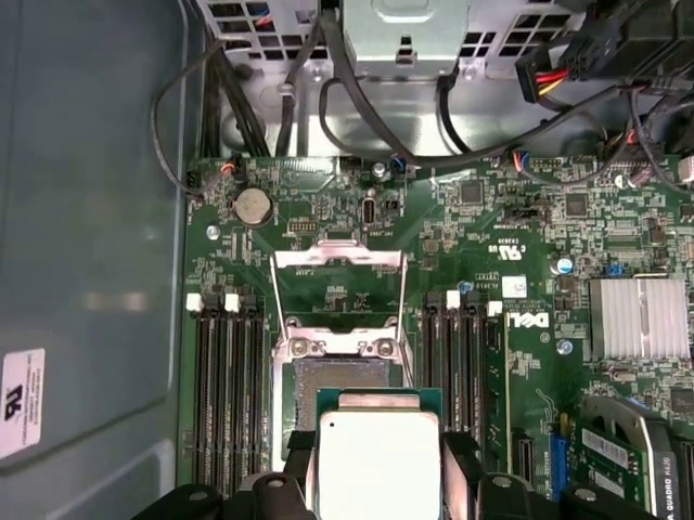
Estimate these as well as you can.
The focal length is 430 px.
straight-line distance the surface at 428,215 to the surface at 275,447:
15.3 cm
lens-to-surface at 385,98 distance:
26.4 cm
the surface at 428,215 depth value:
24.2 cm
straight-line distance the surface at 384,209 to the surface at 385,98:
7.5 cm
